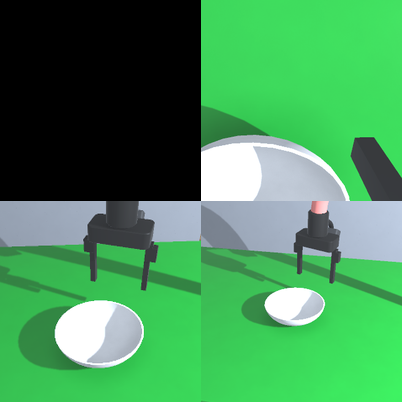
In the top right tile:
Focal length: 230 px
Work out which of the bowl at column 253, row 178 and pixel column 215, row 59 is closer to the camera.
pixel column 215, row 59
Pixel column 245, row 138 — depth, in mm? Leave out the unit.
165
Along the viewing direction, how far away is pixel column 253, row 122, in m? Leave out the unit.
0.203
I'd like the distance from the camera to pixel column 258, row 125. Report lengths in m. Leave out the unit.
0.205
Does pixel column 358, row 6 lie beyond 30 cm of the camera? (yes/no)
No.
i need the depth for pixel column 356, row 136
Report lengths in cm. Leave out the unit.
22.3
